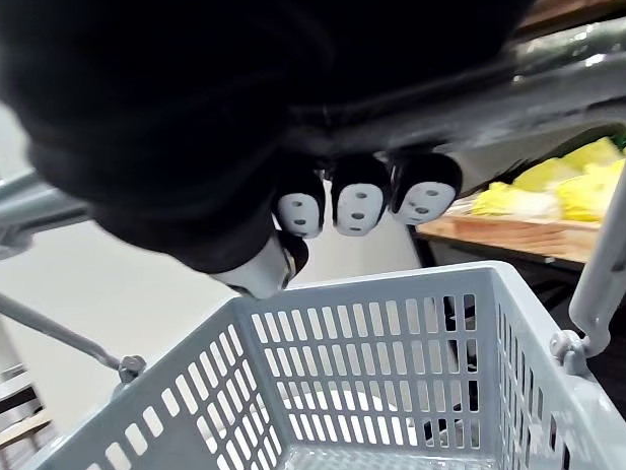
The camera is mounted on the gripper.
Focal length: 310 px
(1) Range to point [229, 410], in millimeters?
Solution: 287 mm
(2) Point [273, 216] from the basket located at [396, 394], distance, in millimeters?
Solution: 249 mm
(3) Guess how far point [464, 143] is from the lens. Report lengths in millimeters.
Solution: 65 mm
